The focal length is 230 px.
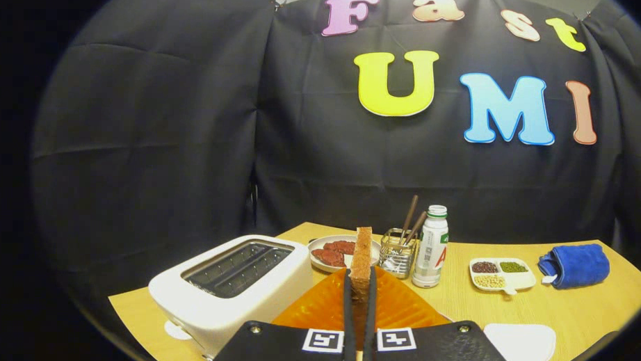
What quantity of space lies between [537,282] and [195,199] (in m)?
1.091

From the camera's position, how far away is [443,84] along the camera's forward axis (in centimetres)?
63.8

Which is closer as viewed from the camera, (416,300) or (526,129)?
(416,300)

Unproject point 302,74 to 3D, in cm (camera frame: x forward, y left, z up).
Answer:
(88.4, 9.9, 51.6)

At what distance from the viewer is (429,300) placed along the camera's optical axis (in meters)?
0.350

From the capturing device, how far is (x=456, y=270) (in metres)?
0.436

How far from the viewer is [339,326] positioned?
7.6cm

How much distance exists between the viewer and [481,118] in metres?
0.583

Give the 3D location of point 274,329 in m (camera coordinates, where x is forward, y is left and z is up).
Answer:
(0.069, 0.022, -0.065)

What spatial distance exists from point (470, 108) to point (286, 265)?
0.745 m

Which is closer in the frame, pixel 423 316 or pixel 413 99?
pixel 423 316

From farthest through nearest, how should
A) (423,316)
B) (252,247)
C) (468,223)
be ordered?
1. (468,223)
2. (252,247)
3. (423,316)

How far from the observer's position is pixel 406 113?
0.705m

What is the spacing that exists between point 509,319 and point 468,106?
0.720 meters

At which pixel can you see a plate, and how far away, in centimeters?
[320,244], 62.3 centimeters

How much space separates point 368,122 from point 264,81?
56.7cm

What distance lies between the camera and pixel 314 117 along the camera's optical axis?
0.856 metres

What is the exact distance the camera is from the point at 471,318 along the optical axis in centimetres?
26.2
